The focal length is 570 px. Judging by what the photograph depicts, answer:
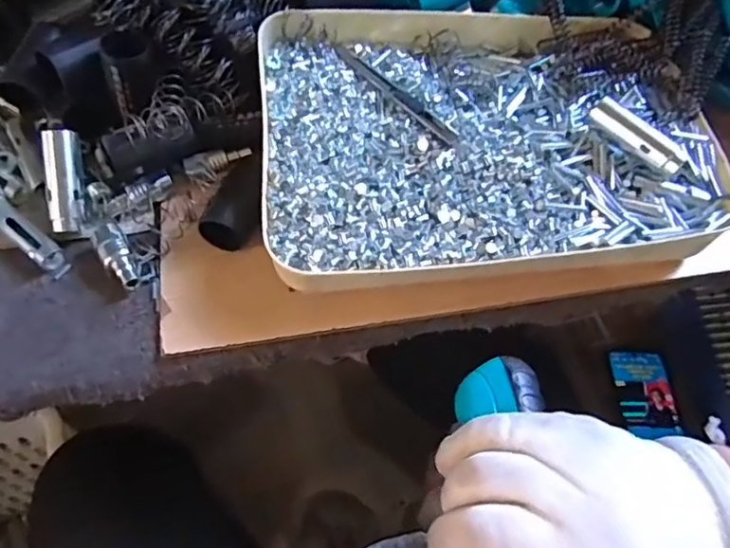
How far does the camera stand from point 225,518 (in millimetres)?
576

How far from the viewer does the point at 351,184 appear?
0.373 m

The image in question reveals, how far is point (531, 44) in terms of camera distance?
0.480m

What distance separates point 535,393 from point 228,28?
1.091 ft

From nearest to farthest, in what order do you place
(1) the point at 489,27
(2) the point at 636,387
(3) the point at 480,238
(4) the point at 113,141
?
(3) the point at 480,238
(4) the point at 113,141
(1) the point at 489,27
(2) the point at 636,387

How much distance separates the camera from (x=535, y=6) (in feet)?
1.537

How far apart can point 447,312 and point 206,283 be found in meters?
0.167

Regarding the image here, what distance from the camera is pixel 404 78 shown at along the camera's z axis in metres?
0.440

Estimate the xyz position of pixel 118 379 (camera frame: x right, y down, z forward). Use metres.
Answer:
(-0.158, 0.068, 0.365)

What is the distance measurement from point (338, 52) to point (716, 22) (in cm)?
29.7

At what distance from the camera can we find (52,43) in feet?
1.408

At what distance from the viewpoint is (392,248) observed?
0.356 metres

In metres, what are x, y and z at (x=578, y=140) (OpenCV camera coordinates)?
(0.155, -0.097, 0.415)

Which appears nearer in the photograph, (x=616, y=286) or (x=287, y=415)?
(x=616, y=286)

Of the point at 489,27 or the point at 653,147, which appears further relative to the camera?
the point at 489,27

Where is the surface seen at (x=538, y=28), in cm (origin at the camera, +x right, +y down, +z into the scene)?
(14.2, -20.1, 46.9)

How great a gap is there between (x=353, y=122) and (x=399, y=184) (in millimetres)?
61

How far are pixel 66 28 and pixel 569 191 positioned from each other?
1.274 ft

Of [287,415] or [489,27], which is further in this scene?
[287,415]

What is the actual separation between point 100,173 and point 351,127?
7.65 inches

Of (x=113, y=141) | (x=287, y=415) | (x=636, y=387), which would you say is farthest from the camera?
(x=287, y=415)

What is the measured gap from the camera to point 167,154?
16.38 inches

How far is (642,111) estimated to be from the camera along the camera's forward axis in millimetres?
445
